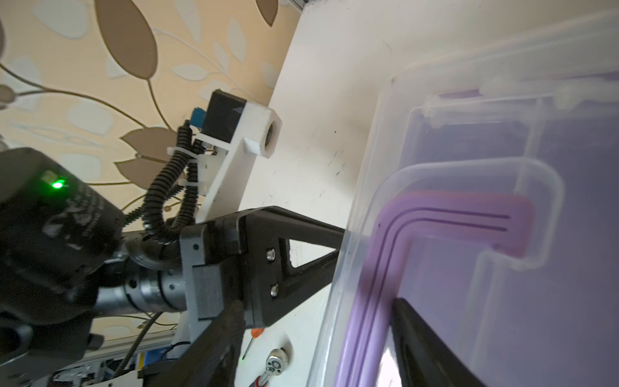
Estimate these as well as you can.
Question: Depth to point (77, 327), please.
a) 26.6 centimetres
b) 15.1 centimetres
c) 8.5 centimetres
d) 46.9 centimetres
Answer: b

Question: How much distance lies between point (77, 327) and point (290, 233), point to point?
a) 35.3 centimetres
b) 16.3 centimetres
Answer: b

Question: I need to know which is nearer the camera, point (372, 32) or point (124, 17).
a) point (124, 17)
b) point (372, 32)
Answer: b

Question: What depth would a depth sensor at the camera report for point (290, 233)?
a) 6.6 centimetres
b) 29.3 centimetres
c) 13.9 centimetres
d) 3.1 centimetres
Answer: c

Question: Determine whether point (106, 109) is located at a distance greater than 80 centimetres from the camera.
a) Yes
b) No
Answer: b

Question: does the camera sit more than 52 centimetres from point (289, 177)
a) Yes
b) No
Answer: b

